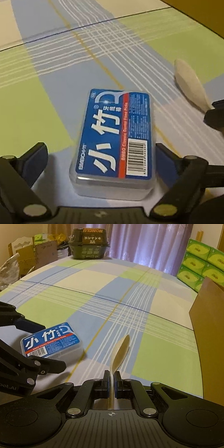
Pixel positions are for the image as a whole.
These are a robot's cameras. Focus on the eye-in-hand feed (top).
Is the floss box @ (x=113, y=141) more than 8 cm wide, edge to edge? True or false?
False
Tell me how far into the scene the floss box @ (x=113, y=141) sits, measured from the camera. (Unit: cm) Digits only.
14.1
